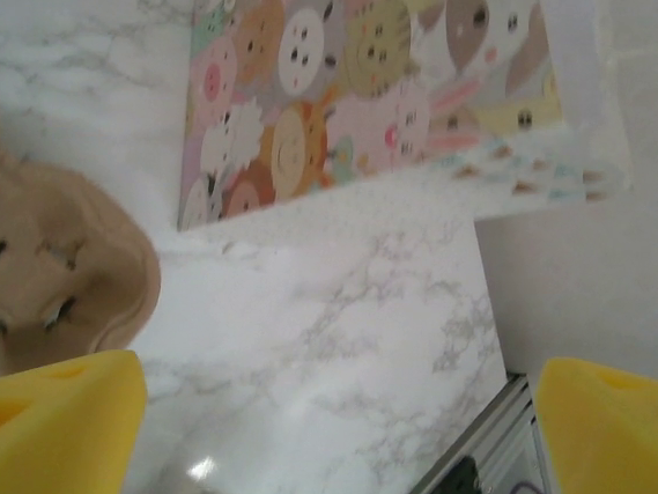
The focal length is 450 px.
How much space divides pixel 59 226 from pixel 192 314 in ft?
0.393

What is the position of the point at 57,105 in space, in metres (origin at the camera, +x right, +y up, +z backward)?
(-0.175, 0.091, -0.289)

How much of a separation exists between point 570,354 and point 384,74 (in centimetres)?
63.5

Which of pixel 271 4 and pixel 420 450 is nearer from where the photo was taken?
pixel 271 4

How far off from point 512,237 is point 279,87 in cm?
54.7

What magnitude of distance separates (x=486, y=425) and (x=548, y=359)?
0.167m

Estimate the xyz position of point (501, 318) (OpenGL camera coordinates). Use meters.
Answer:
(0.285, -0.118, -0.744)

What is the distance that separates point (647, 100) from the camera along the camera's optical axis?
54.9 cm

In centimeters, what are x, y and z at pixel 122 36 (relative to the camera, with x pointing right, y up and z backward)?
(-14.9, 15.2, -32.3)

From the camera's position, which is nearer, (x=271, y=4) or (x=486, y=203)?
(x=486, y=203)

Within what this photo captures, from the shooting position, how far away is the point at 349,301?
46.1 centimetres

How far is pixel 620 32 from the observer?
552mm

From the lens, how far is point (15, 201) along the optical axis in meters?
0.226

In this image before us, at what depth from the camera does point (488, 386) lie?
643mm

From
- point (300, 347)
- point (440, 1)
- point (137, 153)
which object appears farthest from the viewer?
point (300, 347)

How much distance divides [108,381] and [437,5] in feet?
0.593

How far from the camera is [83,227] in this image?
0.803 feet

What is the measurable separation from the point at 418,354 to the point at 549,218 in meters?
0.305

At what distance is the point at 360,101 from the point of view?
0.216 meters

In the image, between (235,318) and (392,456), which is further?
(392,456)

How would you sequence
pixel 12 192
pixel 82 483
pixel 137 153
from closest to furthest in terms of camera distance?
pixel 82 483 < pixel 12 192 < pixel 137 153

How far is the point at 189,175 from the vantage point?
339mm

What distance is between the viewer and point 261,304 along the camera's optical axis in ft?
1.261
